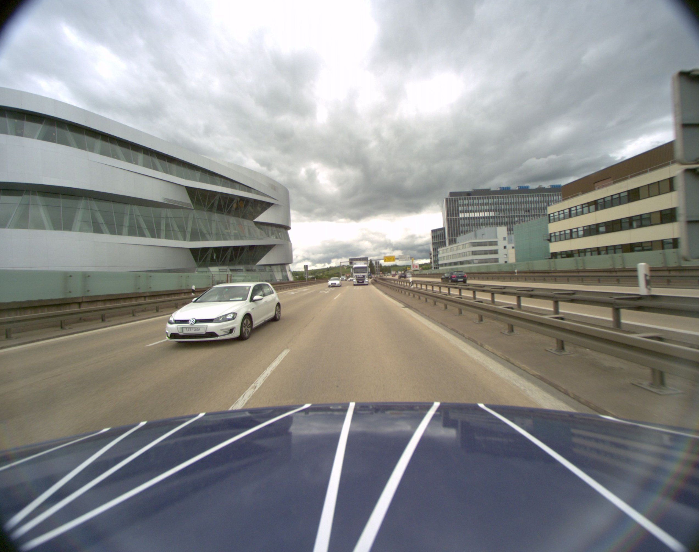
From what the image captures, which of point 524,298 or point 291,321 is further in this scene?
point 291,321

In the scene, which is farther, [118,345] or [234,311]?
[118,345]

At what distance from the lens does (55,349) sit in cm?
674

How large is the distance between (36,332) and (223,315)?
319 inches

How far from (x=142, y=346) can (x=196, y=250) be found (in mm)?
61093

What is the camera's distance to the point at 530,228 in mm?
69867

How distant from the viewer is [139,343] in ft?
23.2

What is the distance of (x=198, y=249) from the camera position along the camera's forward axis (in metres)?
59.5

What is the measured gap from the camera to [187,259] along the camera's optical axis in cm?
5740

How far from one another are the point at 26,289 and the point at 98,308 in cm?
250

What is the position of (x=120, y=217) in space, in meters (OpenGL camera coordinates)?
(-42.96, 11.00, -47.60)

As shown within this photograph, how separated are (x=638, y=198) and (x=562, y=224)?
13.0 metres

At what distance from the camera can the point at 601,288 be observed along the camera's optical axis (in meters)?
15.9

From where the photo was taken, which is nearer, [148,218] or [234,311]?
[234,311]

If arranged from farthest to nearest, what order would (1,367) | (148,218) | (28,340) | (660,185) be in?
1. (148,218)
2. (660,185)
3. (28,340)
4. (1,367)

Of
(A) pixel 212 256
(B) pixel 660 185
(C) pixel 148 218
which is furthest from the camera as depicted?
(A) pixel 212 256

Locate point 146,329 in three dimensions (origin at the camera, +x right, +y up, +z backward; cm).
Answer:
(-724, -193, -899)

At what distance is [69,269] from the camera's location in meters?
41.3

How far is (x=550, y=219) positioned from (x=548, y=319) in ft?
246

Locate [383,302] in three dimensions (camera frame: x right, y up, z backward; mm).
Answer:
(1970, -1608, -14758)

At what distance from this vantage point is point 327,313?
1099 cm

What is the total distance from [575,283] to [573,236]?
39.9 m

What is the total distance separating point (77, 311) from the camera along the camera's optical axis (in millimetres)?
9884
